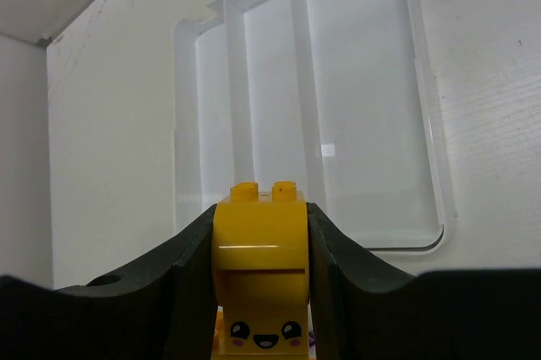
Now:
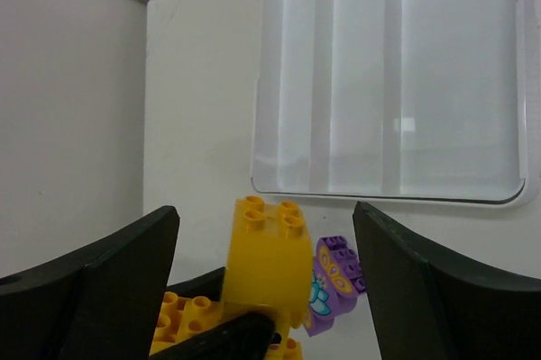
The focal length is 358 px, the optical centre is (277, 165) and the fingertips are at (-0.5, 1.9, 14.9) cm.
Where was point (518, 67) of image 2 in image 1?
[423, 115]
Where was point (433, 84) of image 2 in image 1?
[349, 130]
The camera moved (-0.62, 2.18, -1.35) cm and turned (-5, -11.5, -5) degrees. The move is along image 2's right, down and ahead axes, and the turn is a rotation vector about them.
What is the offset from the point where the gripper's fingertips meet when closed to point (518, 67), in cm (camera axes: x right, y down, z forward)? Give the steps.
In image 1: (423, 115)
Lens distortion: small, but the point shifts too little to triangulate reliably
Estimated depth ≈ 24.8 cm
Right of the camera ≈ 17.0 cm
Down from the camera ≈ -6.9 cm
From the fingertips = (right, down, depth) - fingertips = (17.0, -6.9, 24.8) - (-0.5, 1.9, 14.9) = (17.5, -8.8, 9.9) cm
Would the fingertips close on that exact spot? no
